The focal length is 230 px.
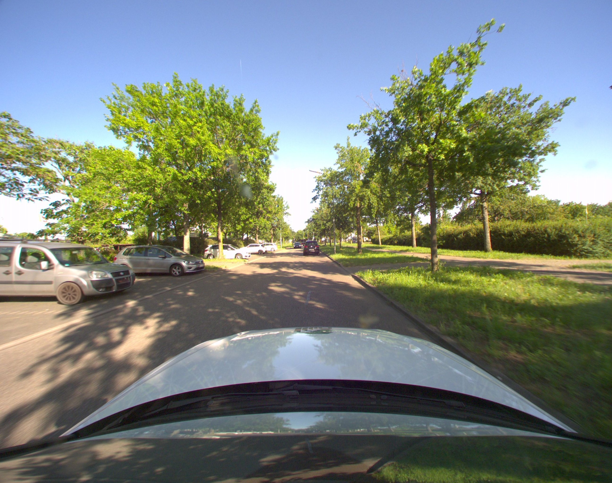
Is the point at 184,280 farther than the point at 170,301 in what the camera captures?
Yes

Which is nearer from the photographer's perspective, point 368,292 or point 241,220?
point 368,292

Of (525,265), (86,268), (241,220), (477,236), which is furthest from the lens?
(241,220)

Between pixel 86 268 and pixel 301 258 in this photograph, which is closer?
pixel 86 268

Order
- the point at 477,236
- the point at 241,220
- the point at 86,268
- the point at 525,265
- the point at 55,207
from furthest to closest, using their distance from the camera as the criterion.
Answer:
the point at 241,220
the point at 477,236
the point at 55,207
the point at 525,265
the point at 86,268

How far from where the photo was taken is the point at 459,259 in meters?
12.6

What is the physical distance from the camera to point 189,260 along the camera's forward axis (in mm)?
11777

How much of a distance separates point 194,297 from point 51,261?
5.01m

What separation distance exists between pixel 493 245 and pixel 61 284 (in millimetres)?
24553

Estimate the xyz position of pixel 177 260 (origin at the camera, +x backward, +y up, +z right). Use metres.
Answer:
(-11.48, -0.99, -6.65)

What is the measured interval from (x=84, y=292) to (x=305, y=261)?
12.0 meters

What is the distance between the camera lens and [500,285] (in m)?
5.91

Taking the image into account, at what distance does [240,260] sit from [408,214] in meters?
21.1

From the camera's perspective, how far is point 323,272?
36.2 ft

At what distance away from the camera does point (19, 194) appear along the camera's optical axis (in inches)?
473

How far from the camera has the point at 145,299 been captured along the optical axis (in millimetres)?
6962

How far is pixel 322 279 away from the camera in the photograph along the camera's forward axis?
9051 mm

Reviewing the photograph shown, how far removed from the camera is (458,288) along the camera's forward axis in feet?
19.2

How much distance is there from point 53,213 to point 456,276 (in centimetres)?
2221

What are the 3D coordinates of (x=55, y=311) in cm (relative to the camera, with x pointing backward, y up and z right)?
(-577, -178, -643)

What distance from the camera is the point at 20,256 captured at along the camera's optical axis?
21.0 ft

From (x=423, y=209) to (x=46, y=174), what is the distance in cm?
3334

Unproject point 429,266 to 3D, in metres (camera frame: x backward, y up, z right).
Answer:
(-8.75, -0.98, 4.54)
